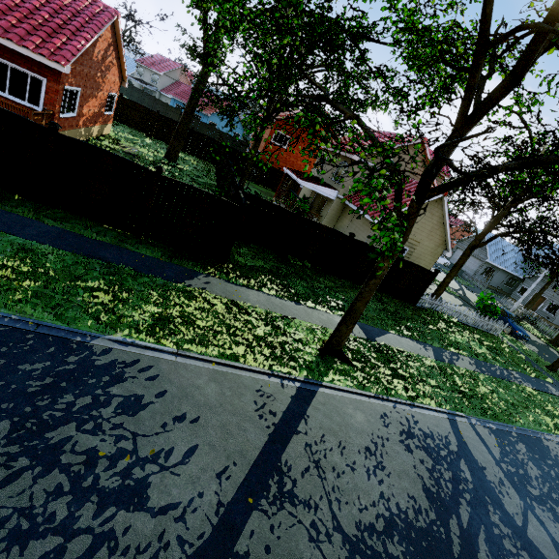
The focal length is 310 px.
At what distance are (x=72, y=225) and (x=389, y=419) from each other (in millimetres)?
10870

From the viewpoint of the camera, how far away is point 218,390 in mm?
6787

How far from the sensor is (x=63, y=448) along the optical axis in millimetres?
4510

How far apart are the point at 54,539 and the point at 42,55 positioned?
54.4 ft

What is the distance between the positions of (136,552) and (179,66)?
75898 millimetres

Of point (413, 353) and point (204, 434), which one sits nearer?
point (204, 434)

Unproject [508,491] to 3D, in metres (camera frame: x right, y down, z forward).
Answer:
(5.92, 5.50, 8.35)

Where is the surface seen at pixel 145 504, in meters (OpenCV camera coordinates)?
(-1.90, 3.18, 4.40)

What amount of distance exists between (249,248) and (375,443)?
9.55m

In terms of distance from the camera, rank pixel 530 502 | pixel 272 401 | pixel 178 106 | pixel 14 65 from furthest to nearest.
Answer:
1. pixel 178 106
2. pixel 14 65
3. pixel 530 502
4. pixel 272 401

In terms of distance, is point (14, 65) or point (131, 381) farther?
point (14, 65)

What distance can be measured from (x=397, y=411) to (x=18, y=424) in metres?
8.86

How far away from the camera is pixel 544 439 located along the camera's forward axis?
12.0m

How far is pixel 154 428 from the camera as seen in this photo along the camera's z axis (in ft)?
17.7

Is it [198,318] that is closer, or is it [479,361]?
[198,318]

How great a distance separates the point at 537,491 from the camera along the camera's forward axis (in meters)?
8.94

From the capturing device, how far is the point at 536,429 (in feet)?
40.7

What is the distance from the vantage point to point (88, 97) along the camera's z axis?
654 inches

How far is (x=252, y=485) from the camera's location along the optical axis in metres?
5.36

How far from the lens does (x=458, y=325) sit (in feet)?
64.7

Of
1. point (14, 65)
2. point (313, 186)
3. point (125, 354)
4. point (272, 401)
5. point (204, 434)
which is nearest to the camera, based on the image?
point (204, 434)

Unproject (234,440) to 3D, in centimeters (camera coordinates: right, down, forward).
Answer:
(-86, 305, 593)

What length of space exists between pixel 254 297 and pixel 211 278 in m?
1.67
